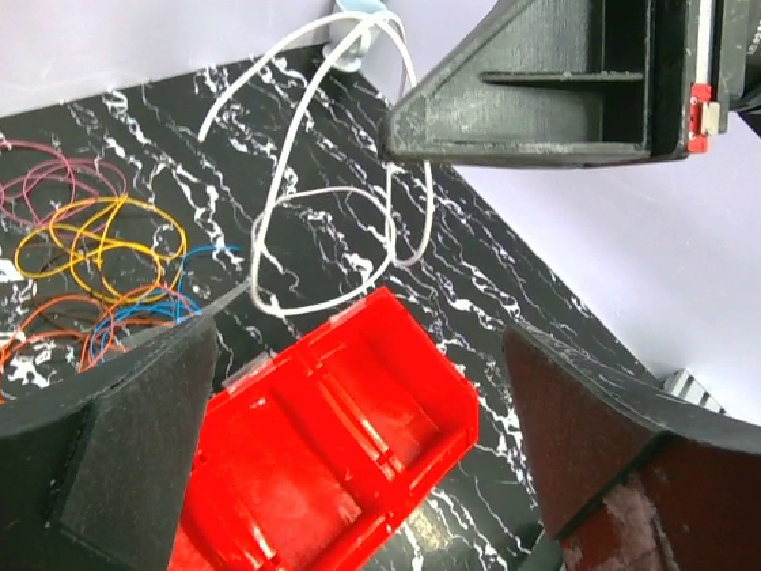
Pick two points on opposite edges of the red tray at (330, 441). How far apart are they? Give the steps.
Actual size ≈ 18.4 cm
Edge pixels: (227, 389), (381, 542)
Apparent size = √((381 - 227)² + (542 - 389)²) = 217 px
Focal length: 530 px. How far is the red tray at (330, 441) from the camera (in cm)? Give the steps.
Distance from the camera = focal length · actual size / apparent size = 530 · 18.4 / 217 = 44.9 cm
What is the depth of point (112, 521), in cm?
8.6
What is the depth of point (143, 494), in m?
0.098
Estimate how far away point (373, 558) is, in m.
0.470
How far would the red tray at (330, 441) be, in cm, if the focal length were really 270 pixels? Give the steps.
Distance from the camera = focal length · actual size / apparent size = 270 · 18.4 / 217 = 22.9 cm
